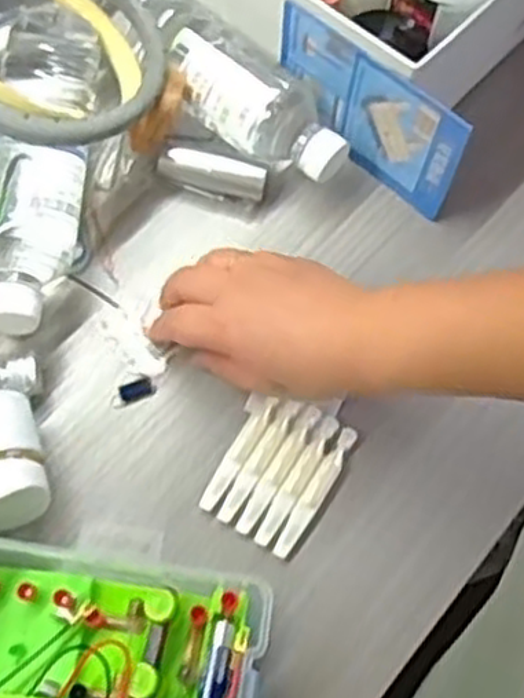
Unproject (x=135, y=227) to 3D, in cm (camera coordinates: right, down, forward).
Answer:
(-8.2, -7.9, 60.1)

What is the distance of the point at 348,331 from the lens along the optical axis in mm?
470

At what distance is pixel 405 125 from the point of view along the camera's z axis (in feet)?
1.82

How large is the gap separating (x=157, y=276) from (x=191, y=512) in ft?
0.49

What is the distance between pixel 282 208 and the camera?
60.3cm

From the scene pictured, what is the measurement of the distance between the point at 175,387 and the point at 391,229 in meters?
0.18

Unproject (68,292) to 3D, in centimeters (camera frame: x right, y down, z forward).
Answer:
(-12.1, -3.6, 58.0)

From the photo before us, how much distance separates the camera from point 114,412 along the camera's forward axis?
551 millimetres

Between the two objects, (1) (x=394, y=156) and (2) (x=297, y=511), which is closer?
(2) (x=297, y=511)

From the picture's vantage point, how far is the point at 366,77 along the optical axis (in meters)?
0.54

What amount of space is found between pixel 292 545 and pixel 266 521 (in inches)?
0.76

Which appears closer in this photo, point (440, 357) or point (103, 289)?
point (440, 357)

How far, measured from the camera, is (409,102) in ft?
1.75

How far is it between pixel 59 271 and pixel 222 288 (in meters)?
0.14

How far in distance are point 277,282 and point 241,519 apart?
0.436ft

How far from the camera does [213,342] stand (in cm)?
49.9

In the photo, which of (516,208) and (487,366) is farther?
(516,208)

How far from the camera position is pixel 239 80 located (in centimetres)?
57.7

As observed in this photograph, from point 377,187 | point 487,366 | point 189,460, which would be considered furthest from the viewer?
point 377,187

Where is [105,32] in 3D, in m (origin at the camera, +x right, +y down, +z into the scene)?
(-0.105, -0.210, 0.602)

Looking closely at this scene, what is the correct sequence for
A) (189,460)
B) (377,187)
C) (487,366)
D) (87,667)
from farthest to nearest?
(377,187) > (189,460) > (87,667) > (487,366)

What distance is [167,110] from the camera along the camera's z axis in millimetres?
571

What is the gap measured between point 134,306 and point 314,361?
0.14 m
